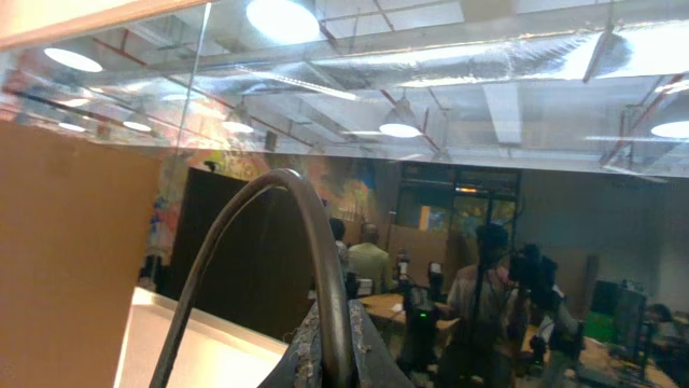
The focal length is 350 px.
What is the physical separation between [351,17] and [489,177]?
70.6cm

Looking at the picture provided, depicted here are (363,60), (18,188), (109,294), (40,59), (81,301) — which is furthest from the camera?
(40,59)

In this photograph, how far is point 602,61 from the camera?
2.601 feet

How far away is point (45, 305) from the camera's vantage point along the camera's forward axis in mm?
809

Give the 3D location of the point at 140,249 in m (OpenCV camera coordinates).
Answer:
(-0.578, 0.164, 0.998)

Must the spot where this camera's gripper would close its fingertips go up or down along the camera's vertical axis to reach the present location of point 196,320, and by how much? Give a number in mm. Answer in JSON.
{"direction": "down", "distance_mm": 294}

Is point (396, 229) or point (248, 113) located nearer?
point (396, 229)

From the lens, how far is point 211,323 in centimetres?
87.8

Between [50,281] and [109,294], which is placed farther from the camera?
[109,294]

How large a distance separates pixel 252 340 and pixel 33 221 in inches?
21.95

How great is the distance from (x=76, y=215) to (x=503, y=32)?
118.5 cm

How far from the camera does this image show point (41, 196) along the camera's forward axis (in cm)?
78.2

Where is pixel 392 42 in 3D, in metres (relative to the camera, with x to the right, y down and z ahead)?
(0.159, -0.470, 1.095)

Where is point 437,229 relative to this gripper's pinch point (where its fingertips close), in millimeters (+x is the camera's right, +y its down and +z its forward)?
(238, 56, 772)

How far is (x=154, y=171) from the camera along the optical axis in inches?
39.94

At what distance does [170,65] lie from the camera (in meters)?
1.465

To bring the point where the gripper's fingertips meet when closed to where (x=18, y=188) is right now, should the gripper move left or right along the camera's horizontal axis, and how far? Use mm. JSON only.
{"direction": "left", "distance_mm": 696}

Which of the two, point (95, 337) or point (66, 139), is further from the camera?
point (95, 337)

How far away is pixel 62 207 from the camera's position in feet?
2.690

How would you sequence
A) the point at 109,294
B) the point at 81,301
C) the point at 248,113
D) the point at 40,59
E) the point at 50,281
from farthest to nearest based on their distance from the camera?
the point at 40,59, the point at 248,113, the point at 109,294, the point at 81,301, the point at 50,281

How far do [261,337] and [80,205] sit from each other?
0.550 metres

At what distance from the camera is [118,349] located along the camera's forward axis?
3.189 feet

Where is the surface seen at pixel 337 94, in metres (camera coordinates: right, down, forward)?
(-0.014, -0.321, 1.146)

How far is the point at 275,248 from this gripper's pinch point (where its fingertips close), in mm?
859

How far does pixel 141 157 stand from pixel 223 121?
395 mm

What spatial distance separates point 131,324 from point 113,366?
0.118 meters

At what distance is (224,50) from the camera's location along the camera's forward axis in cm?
136.0
